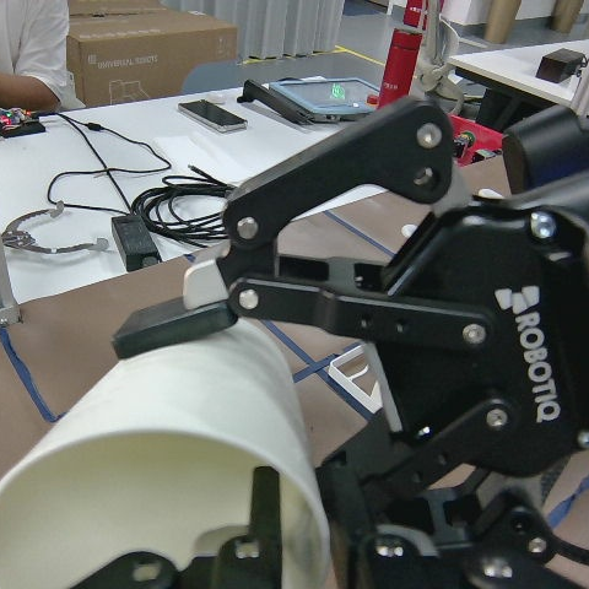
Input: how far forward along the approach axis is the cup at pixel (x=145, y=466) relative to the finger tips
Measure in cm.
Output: 1.6
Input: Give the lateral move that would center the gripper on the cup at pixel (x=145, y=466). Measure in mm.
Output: 51 left
